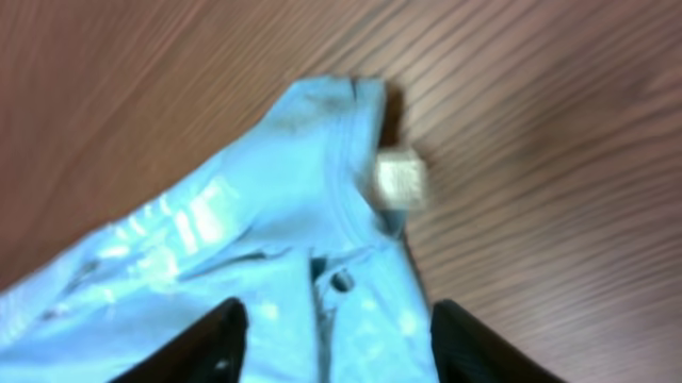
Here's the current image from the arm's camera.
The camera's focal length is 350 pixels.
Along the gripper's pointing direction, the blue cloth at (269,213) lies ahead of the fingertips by 139mm.
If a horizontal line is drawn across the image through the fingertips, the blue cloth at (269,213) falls above it.
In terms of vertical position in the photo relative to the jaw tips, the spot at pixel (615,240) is further up.
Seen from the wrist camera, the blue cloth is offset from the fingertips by 48mm left.
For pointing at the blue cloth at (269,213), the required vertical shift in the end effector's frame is down.
